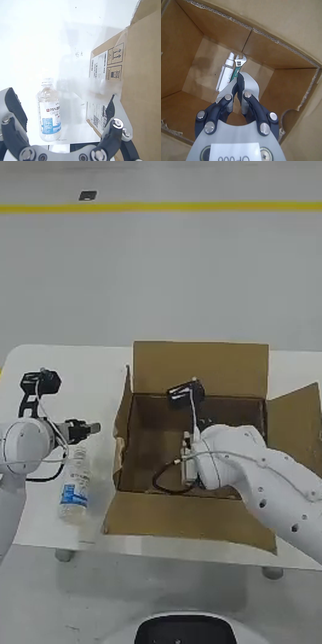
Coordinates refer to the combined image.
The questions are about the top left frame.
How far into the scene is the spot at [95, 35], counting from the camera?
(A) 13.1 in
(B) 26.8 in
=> (A)
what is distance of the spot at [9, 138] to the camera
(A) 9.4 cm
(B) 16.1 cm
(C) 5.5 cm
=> (C)
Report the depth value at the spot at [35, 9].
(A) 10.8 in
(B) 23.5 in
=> (A)
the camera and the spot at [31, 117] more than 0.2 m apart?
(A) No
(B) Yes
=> (B)
